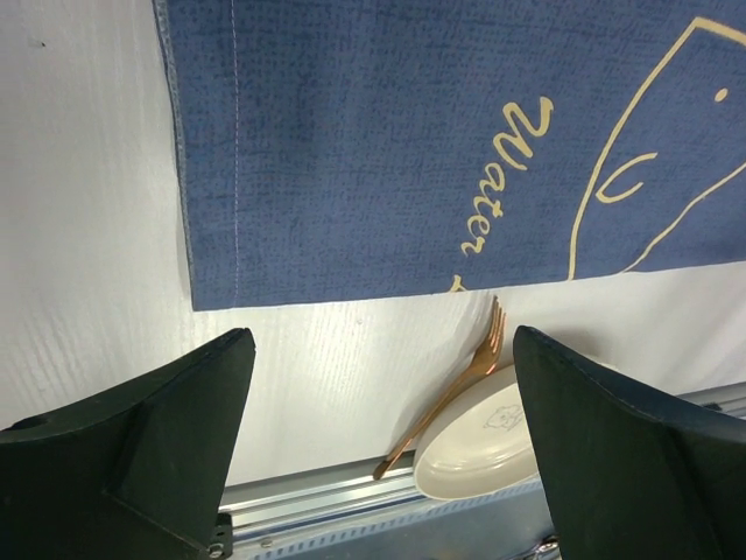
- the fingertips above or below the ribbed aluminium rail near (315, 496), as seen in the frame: above
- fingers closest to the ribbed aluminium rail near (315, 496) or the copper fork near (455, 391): the copper fork
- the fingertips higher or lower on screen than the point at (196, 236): lower
